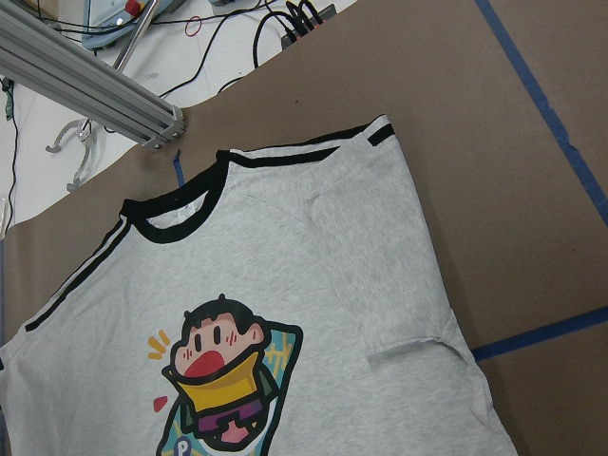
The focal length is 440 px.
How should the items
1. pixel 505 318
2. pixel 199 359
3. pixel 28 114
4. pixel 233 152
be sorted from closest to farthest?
pixel 505 318 < pixel 199 359 < pixel 233 152 < pixel 28 114

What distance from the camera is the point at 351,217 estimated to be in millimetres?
442

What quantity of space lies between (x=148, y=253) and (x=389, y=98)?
0.354 m

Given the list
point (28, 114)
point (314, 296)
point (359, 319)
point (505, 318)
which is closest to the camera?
point (505, 318)

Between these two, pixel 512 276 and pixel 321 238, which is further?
pixel 321 238

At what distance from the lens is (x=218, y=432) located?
1.503 ft

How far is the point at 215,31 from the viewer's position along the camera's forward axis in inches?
30.76

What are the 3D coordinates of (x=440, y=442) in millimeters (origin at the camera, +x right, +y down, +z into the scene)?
(110, 176, 358)

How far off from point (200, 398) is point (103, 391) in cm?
15.9

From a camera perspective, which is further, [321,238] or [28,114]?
[28,114]

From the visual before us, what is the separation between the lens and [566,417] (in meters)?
0.323

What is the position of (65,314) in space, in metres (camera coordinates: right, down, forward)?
(-0.340, 0.125, 0.621)

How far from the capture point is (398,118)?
449 millimetres

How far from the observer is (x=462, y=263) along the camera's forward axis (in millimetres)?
385

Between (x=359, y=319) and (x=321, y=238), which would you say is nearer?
(x=359, y=319)

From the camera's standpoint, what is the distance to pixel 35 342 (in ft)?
2.092

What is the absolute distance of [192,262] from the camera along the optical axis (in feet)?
1.744

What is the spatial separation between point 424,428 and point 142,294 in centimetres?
37.0

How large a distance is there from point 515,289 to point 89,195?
1.932ft

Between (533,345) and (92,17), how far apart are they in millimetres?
1003

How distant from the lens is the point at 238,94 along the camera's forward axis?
563 mm

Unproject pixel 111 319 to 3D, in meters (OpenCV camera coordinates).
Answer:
(-0.253, 0.122, 0.574)

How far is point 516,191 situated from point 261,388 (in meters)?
0.306
